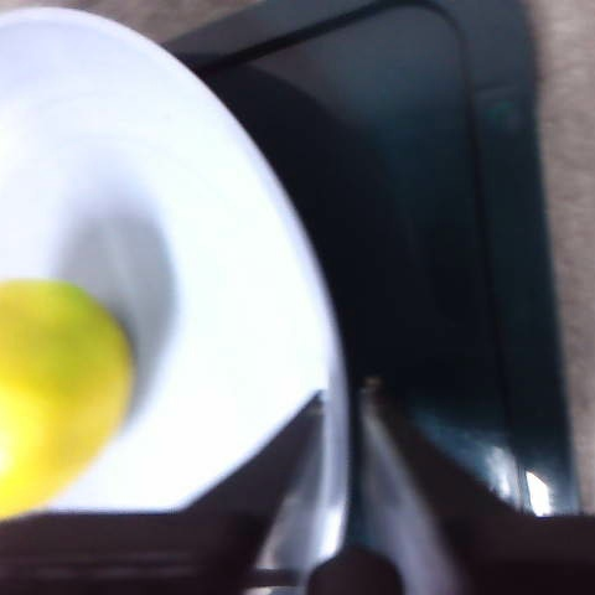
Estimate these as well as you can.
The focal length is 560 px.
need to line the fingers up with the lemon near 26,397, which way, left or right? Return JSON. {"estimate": "left"}
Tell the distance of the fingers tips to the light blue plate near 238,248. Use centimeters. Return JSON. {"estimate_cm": 5.9}
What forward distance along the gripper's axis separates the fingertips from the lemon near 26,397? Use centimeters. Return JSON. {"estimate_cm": 2.4}
